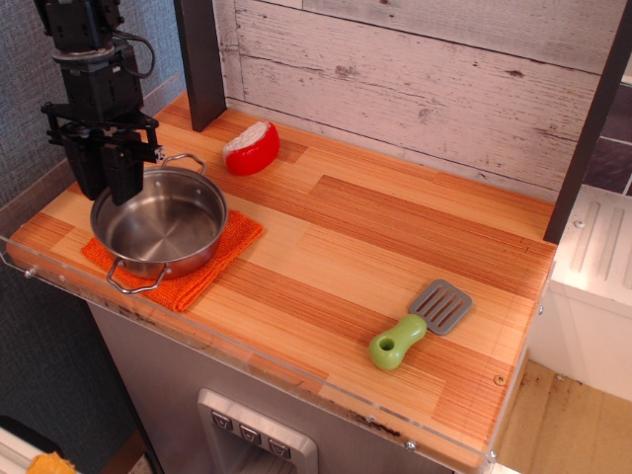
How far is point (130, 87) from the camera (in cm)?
43.3
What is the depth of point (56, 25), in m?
0.39
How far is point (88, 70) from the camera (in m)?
0.40
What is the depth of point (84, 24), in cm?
38.6
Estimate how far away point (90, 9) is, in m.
0.38
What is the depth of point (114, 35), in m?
0.43
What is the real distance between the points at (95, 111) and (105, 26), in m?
0.06
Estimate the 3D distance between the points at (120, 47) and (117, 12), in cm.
2.3
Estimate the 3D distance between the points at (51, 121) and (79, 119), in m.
0.04
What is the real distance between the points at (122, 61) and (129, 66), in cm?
0.8
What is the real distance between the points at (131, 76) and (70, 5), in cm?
6.4
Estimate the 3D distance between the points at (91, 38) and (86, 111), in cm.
5.0
